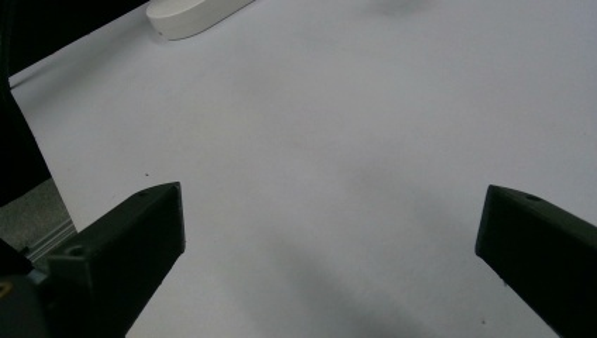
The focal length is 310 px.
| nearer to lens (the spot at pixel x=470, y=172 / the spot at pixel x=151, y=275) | spot at pixel x=151, y=275 |
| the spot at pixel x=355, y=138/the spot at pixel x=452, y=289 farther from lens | spot at pixel x=355, y=138 |
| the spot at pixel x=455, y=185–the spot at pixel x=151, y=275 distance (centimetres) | 15.1 |
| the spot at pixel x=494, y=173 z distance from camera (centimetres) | 16.2 |
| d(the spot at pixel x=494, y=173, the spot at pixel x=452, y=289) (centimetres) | 6.8 |
